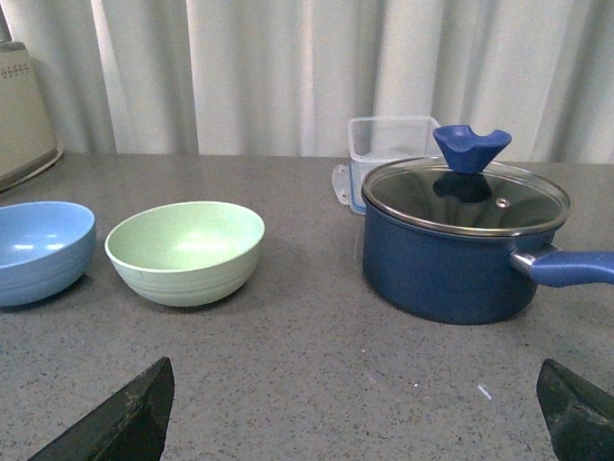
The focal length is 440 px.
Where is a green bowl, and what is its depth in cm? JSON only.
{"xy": [188, 253], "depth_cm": 43.8}
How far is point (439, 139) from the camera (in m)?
0.360
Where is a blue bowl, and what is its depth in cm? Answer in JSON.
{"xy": [35, 264], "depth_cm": 34.7}
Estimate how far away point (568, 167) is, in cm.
72.4
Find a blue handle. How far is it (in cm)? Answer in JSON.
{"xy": [556, 270], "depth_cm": 29.3}
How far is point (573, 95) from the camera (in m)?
0.737
